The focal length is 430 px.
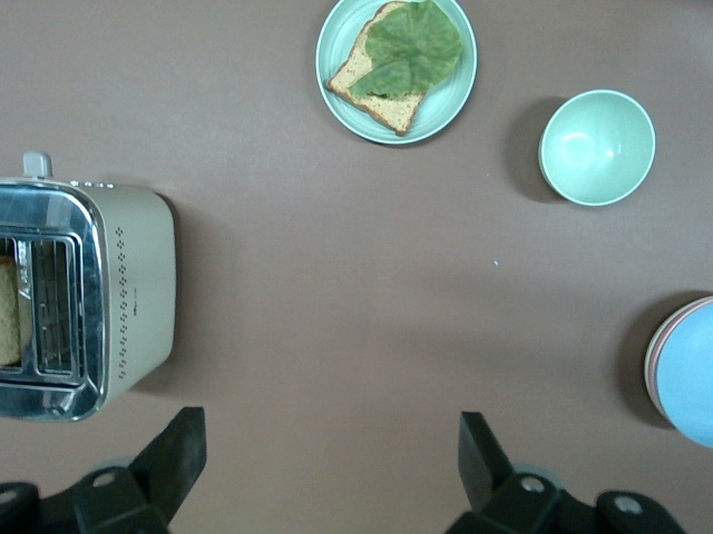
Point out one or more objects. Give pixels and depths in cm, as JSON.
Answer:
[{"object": "blue plate", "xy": [693, 378], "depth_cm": 56.5}]

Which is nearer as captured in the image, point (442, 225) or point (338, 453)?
point (442, 225)

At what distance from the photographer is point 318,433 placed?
2.062 ft

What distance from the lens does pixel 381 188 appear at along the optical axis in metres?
0.58

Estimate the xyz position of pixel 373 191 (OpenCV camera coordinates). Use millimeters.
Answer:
(18, -107, 577)

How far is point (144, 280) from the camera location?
502mm

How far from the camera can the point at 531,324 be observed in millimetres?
595

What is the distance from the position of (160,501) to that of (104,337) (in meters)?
0.38

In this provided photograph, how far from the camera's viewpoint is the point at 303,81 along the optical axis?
22.00 inches

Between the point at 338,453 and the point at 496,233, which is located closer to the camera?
the point at 496,233

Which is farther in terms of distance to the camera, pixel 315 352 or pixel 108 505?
pixel 315 352

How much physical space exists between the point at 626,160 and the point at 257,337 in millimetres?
539

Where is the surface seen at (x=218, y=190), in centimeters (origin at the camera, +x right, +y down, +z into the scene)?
(-19.1, -11.0, 58.2)

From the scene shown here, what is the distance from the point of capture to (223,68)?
0.56 m

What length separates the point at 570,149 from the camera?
553mm

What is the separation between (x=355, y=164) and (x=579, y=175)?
0.29 metres

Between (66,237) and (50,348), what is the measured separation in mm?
126

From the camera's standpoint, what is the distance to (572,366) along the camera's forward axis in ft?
1.98
